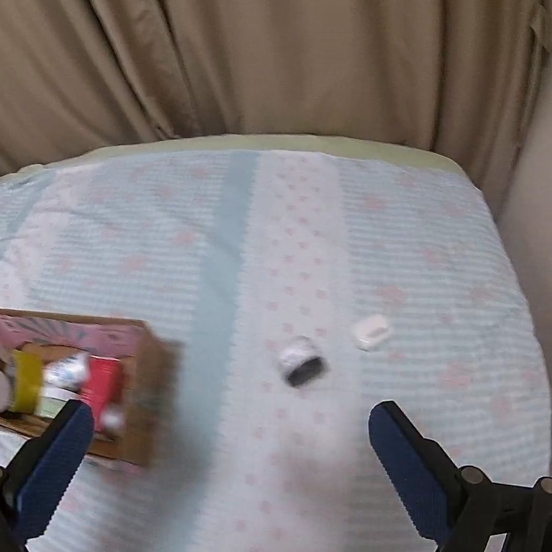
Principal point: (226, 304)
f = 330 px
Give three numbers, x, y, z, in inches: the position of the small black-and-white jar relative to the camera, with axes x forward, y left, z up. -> (13.8, -3.1, -2.3)
